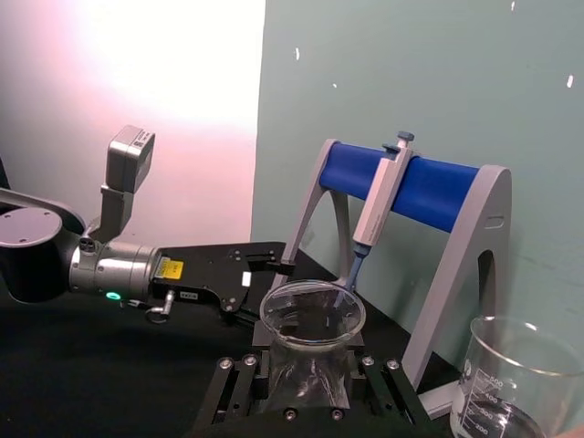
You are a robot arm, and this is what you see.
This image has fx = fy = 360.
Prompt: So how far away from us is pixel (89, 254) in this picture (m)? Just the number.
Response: 0.335

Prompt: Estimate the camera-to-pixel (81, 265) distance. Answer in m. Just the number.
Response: 0.336

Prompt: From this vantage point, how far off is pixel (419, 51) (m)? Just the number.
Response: 0.513

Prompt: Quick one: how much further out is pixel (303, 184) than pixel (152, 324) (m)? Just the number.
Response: 0.343

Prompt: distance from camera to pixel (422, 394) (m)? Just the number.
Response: 0.397

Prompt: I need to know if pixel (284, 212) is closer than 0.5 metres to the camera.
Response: no

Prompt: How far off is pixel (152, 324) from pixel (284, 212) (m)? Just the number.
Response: 0.505

